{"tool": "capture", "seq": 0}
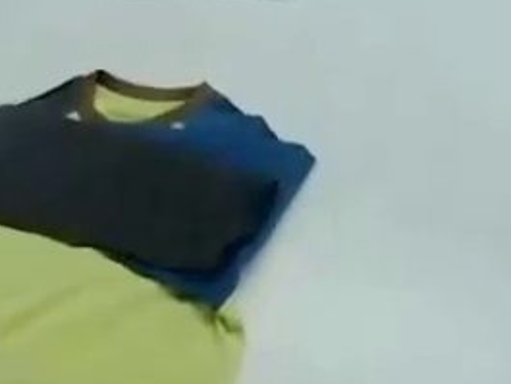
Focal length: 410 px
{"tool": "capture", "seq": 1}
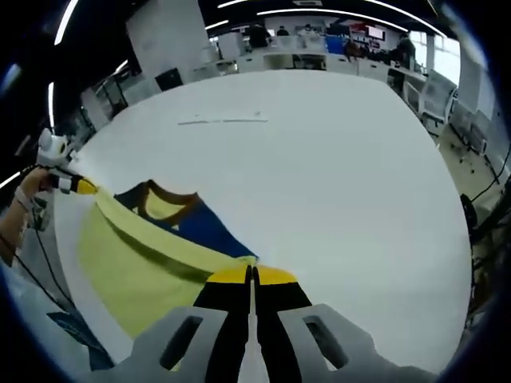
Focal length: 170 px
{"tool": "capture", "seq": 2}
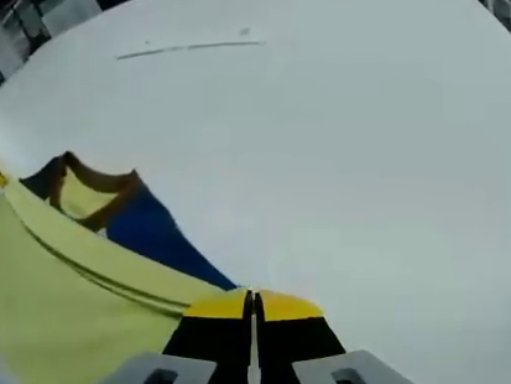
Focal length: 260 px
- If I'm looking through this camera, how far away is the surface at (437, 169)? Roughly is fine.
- Roughly 157 millimeters
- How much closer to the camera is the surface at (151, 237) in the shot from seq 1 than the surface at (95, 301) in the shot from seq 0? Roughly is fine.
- 45 millimeters
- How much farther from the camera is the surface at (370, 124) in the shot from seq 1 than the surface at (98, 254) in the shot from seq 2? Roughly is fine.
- 117 millimeters
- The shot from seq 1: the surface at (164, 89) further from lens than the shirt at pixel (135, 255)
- Yes
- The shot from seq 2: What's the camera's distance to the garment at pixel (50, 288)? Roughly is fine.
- Roughly 167 millimeters
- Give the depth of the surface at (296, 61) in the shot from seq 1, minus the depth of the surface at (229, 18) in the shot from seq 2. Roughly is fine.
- 2704 millimeters
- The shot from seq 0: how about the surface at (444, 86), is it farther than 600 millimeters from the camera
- No
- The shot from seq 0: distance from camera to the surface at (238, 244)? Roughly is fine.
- Roughly 269 millimeters
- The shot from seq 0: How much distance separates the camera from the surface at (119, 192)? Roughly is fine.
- Roughly 304 millimeters
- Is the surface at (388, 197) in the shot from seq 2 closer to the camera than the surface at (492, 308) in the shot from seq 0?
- Yes
